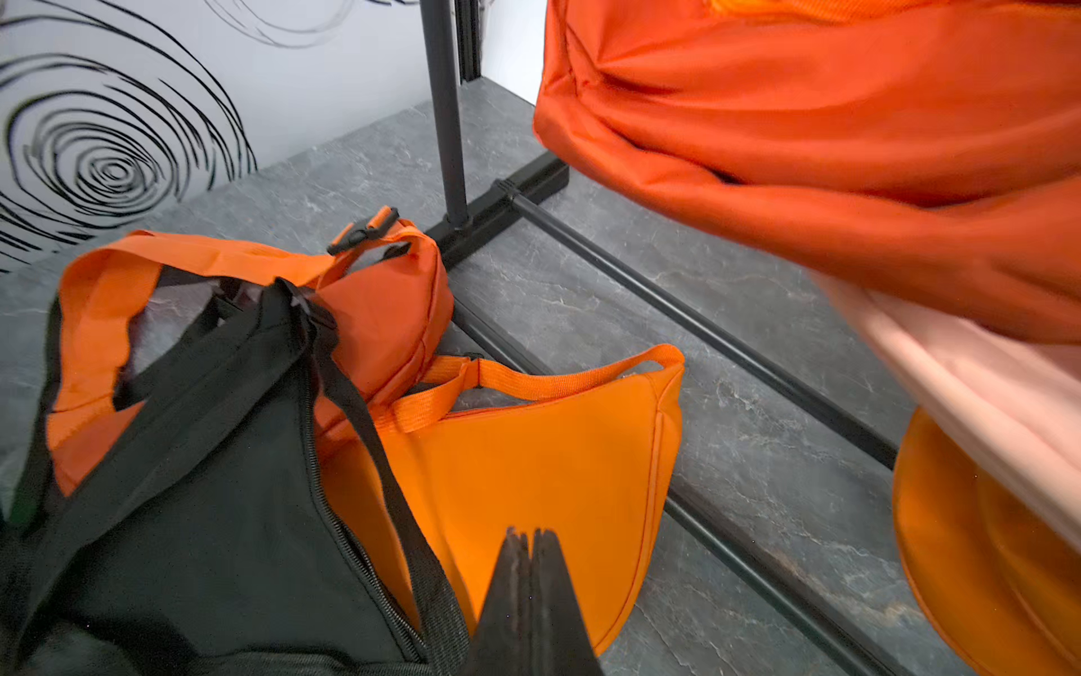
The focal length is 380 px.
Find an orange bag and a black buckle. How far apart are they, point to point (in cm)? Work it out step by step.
Orange bag: at (564, 463), depth: about 26.5 cm
Black buckle: at (358, 235), depth: about 33.2 cm
Difference in the image plane: about 24.1 cm
Depth difference = 33.2 - 26.5 = 6.7 cm
Distance = sqrt(difference in the image plane^2 + depth difference^2) = sqrt(24.1^2 + 6.7^2) = 25.0 cm
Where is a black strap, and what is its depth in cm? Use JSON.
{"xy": [433, 595], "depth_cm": 22.7}
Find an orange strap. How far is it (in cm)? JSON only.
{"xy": [463, 374], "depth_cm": 32.1}
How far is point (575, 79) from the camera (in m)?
0.201
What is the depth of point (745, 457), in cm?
33.5
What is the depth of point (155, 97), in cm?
44.2
